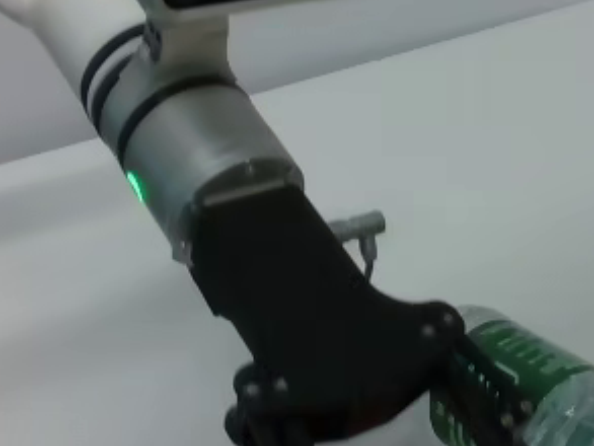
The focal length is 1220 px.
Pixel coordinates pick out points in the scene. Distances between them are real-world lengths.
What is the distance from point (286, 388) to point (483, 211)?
33.8 cm

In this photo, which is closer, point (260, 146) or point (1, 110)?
point (260, 146)

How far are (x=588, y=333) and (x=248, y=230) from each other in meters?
0.216

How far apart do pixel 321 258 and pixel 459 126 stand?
0.409 m

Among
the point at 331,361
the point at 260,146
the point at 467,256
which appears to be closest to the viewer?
the point at 331,361

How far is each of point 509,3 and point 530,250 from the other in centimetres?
37.3

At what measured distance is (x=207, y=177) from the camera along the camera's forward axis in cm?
45.0

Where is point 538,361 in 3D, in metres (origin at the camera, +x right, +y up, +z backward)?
(0.093, -0.054, -0.470)

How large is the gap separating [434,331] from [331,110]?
0.487 meters

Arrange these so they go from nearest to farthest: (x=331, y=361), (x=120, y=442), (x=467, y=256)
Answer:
(x=331, y=361) < (x=120, y=442) < (x=467, y=256)

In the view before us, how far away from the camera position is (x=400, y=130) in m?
0.833

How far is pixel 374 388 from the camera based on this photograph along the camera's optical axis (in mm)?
400

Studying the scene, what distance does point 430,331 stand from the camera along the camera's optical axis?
41.6cm

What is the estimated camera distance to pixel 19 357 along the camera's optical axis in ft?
2.186

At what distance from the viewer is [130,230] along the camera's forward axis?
77.8 cm

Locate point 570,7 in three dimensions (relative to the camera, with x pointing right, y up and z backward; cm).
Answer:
(22.3, 17.6, -98.7)

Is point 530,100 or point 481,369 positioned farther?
point 530,100

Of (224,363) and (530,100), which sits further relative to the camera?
(530,100)

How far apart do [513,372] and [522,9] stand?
570mm

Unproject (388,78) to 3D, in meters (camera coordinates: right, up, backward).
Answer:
(0.069, 0.110, -0.924)

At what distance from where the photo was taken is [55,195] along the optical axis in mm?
844

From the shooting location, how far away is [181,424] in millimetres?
582

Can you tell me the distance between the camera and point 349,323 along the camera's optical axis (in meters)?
0.415
